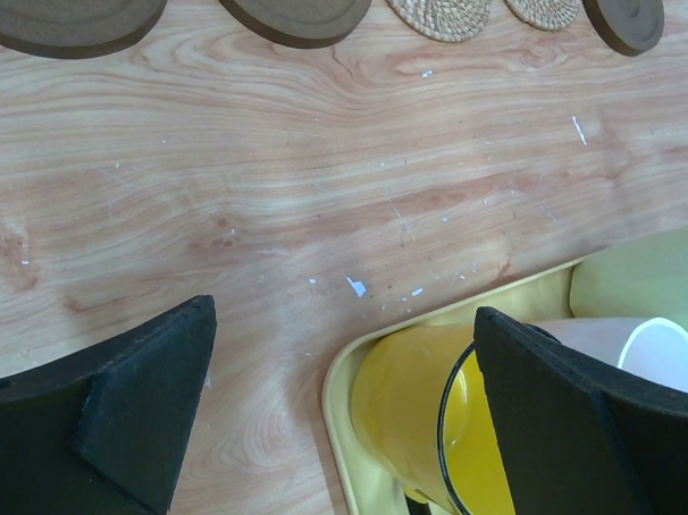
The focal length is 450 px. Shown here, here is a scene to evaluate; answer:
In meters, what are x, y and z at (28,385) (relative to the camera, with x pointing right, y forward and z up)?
(-0.052, 0.073, -0.021)

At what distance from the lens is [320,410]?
0.786 feet

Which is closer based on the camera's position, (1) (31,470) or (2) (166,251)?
(1) (31,470)

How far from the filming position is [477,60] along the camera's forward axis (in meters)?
0.328

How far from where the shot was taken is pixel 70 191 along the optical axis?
0.663ft

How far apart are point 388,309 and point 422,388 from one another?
8.5 cm

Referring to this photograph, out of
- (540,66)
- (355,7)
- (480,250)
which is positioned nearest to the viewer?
(355,7)

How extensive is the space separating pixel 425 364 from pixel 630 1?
43.7 centimetres

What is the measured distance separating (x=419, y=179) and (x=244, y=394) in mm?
169

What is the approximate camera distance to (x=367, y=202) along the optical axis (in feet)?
0.887

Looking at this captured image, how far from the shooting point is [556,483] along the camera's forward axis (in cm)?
9.0

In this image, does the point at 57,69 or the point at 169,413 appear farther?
the point at 57,69

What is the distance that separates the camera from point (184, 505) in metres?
0.205

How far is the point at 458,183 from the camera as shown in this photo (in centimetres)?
30.4

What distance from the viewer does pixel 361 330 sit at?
0.843 ft

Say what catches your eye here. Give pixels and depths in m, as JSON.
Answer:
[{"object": "yellow cup", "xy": [412, 423], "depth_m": 0.183}, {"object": "bare worktop", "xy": [316, 185], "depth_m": 0.257}]

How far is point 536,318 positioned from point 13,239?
312 mm

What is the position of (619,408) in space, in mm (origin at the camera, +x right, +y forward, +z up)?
(44, 70, -24)
